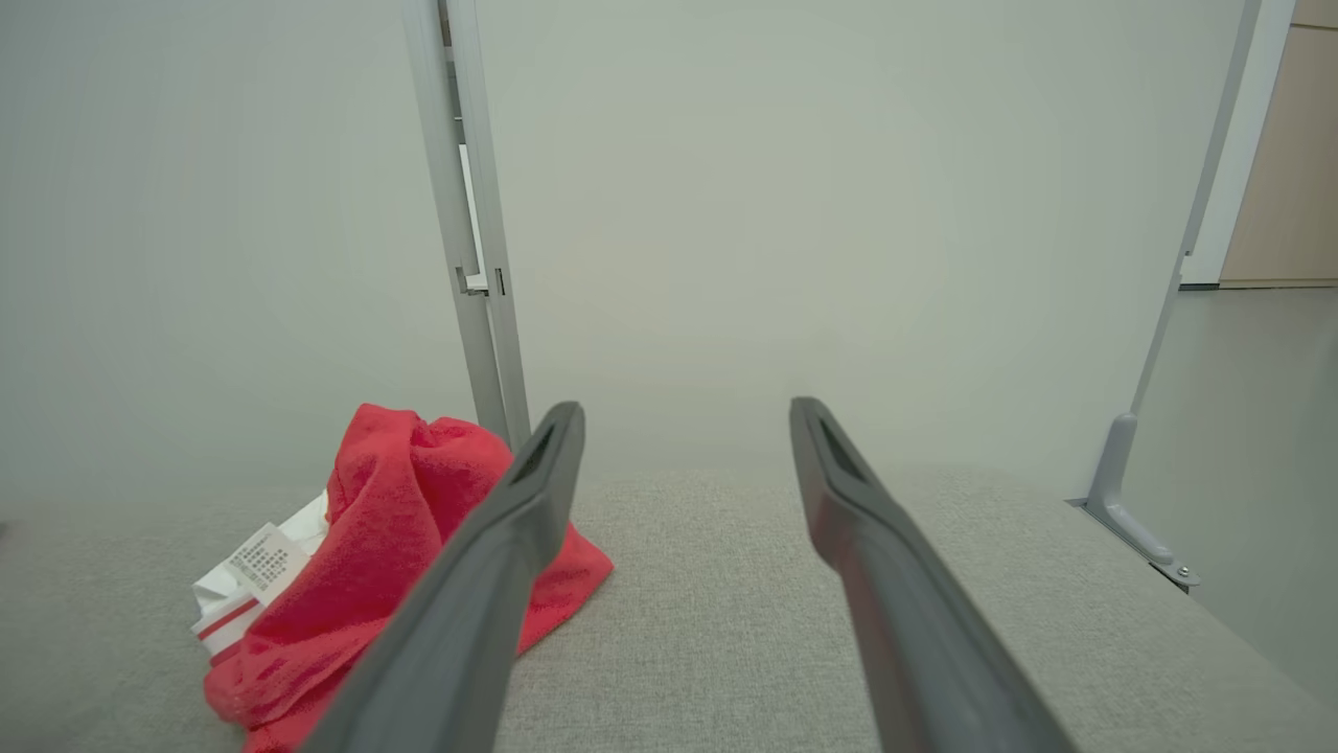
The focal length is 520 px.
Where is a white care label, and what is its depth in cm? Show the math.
Position in the image: (267, 561)
Edges: (246, 540), (288, 585)
Span in the image = √((288 − 246)² + (585 − 540)²) = 62 px
Physical span ≈ 2.8 cm
Depth = focal length × physical span ÷ span in the image = 520 × 2.8 ÷ 62 = 23.5 cm
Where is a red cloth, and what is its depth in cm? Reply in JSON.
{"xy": [420, 469], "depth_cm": 24.4}
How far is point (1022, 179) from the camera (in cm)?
66.2
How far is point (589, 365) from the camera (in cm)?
71.1
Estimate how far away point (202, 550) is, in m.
0.35
